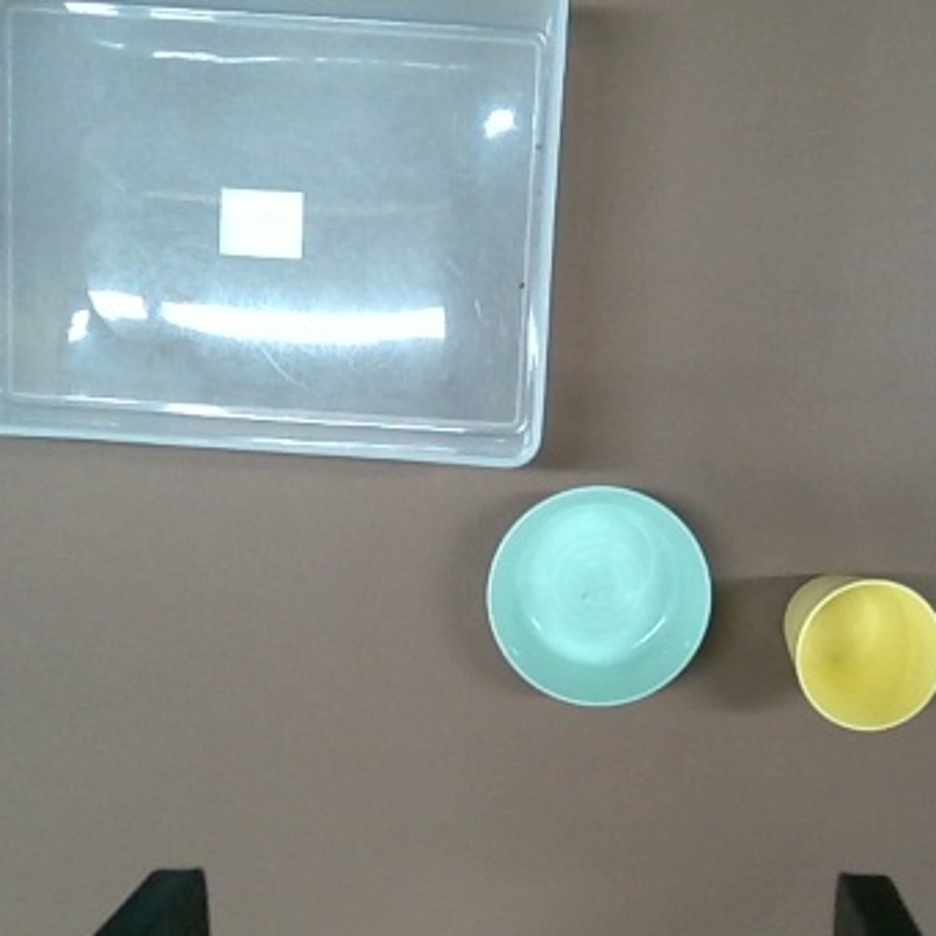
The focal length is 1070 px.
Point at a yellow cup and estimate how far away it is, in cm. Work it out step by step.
Pixel: (863, 635)
Edge pixels: (866, 580), (866, 728)
Apparent span = 728 - 580 = 148 px
Real span ≈ 8.0 cm
Distance = focal length · real span / apparent span = 1070 · 8.0 / 148 = 57.8 cm
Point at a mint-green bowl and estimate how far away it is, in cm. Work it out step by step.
Pixel: (599, 591)
Edge pixels: (487, 595), (709, 595)
Apparent span = 709 - 487 = 222 px
Real span ≈ 12.4 cm
Distance = focal length · real span / apparent span = 1070 · 12.4 / 222 = 59.8 cm
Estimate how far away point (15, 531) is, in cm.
60.8
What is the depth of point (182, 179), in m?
0.584
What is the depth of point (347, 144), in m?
0.582
